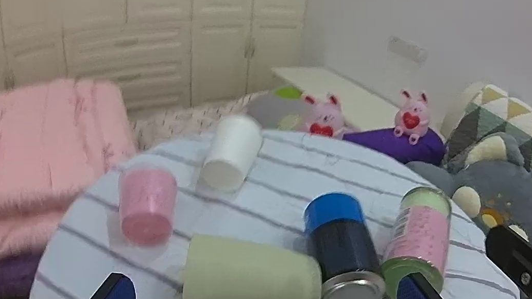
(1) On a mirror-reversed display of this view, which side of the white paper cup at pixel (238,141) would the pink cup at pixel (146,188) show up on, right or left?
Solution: Right
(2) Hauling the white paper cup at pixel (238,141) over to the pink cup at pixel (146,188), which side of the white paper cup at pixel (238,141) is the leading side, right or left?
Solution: Left
